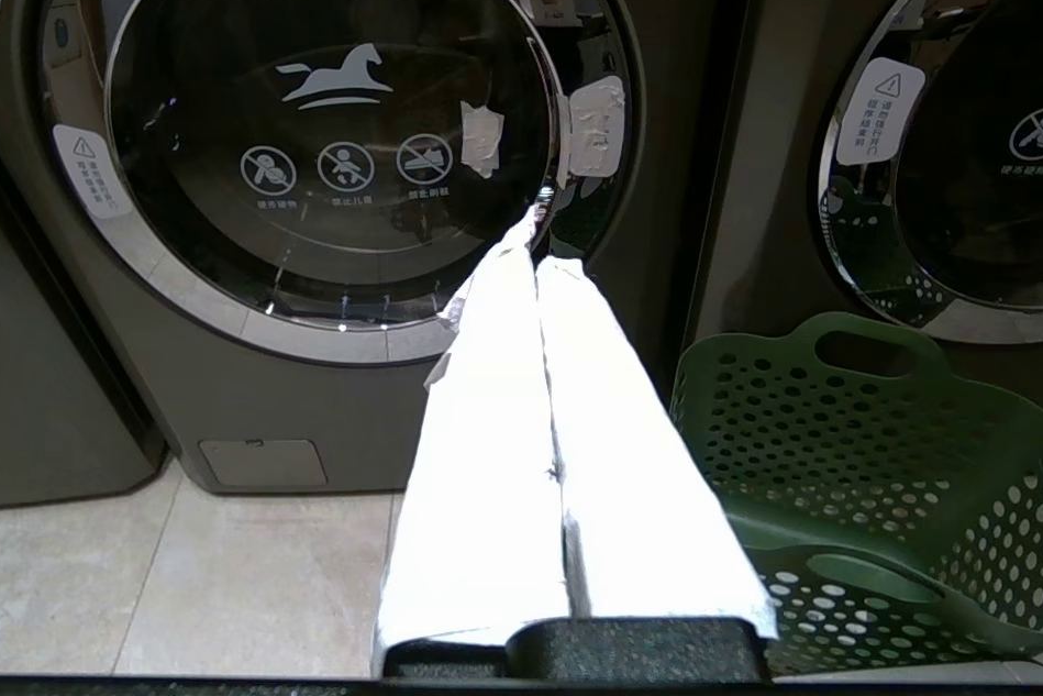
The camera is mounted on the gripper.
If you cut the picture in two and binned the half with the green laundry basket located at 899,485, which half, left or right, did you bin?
Right
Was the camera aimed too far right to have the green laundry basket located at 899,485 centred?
No
